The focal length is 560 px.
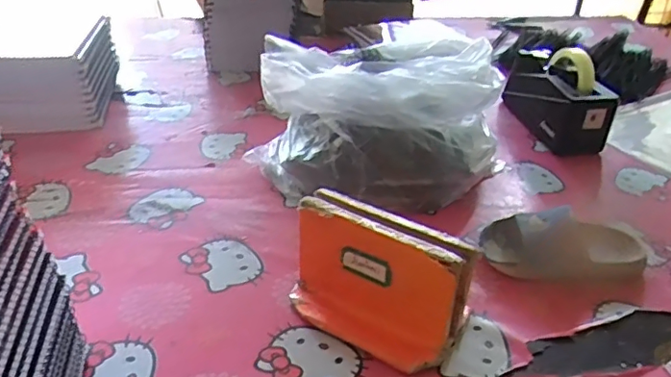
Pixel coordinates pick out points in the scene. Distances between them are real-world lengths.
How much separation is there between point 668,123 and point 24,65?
1131mm

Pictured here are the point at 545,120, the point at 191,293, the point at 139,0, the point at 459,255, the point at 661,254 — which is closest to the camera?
the point at 459,255

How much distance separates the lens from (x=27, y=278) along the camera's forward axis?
385mm

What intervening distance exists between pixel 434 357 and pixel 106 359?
0.947ft

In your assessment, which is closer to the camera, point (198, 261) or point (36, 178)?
point (198, 261)

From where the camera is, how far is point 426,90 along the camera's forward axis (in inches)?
26.11

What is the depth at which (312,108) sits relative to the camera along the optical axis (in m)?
0.662

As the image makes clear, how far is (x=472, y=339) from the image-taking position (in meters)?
0.525

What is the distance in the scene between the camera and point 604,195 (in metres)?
0.739

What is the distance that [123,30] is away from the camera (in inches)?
72.96

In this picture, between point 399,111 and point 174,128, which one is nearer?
point 399,111

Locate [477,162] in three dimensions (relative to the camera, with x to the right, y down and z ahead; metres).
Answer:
(0.177, -0.033, 0.701)

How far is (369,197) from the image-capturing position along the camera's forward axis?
667mm

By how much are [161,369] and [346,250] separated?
0.191 meters

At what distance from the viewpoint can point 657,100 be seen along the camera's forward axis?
112.9cm

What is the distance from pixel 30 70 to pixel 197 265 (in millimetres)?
389

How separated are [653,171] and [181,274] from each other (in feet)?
2.182

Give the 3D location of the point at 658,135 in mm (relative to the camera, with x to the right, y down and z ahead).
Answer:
(658, -109, 1142)

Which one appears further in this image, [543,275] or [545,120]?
[545,120]

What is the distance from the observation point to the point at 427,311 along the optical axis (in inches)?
18.88

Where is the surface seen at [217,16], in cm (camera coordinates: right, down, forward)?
(-20.8, -30.3, 98.8)

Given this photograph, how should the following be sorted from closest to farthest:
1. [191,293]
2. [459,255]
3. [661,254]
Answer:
[459,255] → [191,293] → [661,254]

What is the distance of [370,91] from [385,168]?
9.1 cm
